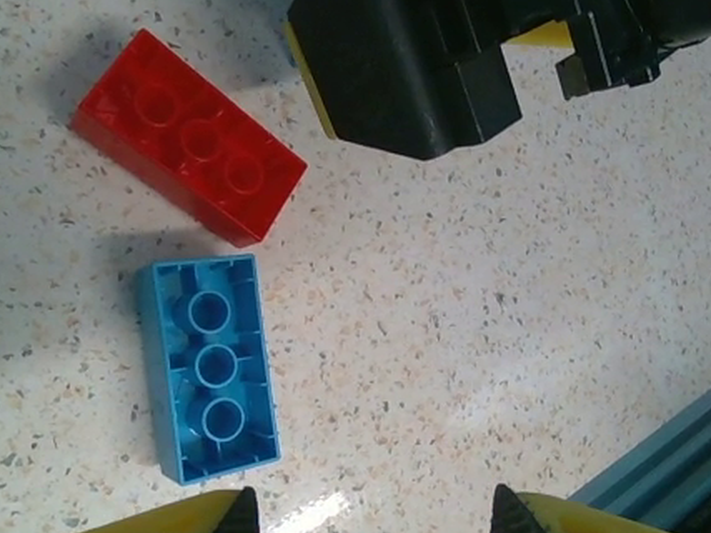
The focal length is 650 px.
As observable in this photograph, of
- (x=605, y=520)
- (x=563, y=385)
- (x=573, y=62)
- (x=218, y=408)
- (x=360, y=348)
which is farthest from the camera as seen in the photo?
(x=563, y=385)

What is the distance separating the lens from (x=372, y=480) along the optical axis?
24.1 centimetres

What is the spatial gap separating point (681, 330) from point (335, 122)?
26.9 cm

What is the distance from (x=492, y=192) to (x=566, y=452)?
0.13 meters

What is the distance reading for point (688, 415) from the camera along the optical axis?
36.5cm

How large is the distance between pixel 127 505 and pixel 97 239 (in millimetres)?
81

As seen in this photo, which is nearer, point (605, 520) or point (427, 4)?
point (605, 520)

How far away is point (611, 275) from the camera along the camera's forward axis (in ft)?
1.08

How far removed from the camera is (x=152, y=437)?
7.90 inches

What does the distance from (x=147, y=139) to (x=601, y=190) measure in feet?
0.77

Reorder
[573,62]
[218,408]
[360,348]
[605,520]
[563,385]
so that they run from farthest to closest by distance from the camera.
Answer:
[563,385], [360,348], [218,408], [573,62], [605,520]

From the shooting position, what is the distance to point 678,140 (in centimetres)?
37.3

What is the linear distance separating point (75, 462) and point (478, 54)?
158 mm

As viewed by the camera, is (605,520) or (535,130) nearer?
(605,520)

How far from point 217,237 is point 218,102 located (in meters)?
0.04

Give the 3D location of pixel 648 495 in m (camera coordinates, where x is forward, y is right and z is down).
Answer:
(0.334, 0.155, 0.121)

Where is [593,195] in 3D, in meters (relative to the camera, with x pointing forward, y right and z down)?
(0.327, 0.121, -0.036)

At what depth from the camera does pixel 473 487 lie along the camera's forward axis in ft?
0.87

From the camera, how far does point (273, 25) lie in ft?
0.78

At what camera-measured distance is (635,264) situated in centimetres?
34.0

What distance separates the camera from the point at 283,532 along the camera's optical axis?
220mm

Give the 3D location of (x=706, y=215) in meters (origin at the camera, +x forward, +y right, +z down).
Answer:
(0.382, 0.210, -0.030)

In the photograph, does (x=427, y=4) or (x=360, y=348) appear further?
(x=360, y=348)
